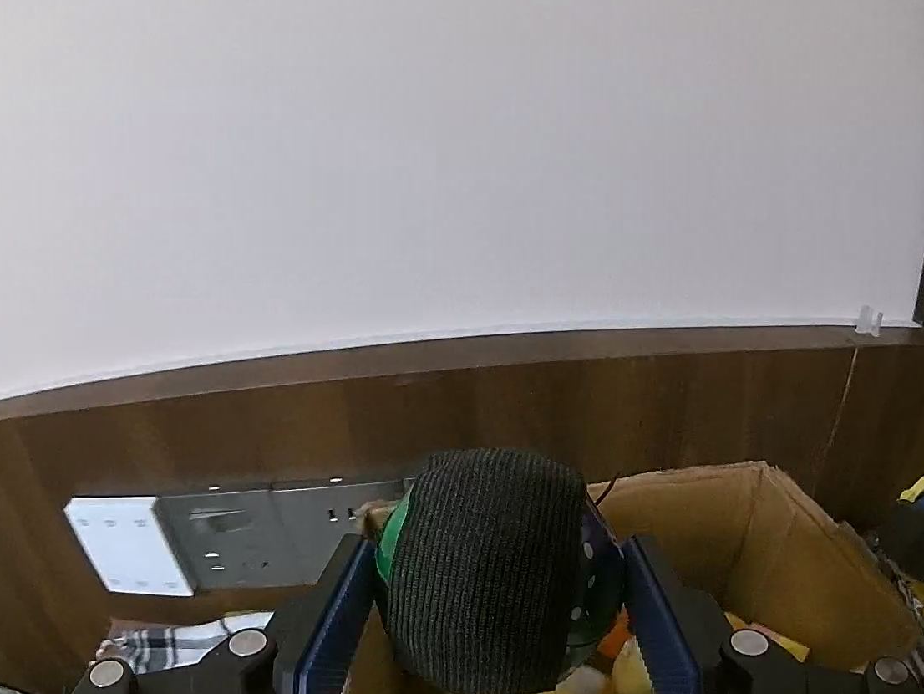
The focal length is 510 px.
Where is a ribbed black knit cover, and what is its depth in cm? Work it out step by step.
Position in the image: (482, 586)
Edges: (394, 557), (575, 585)
Span in the image = sqrt((575 - 394)^2 + (585 - 557)^2) = 183 px
True span: about 3.4 cm
Distance = focal length * true span / span in the image = 510 * 3.4 / 183 = 9.5 cm
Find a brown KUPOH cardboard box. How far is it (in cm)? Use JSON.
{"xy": [742, 533], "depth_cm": 29.0}
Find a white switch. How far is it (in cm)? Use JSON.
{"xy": [119, 533], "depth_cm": 28.4}
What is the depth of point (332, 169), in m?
0.255
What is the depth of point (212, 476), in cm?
28.7
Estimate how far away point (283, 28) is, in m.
0.209
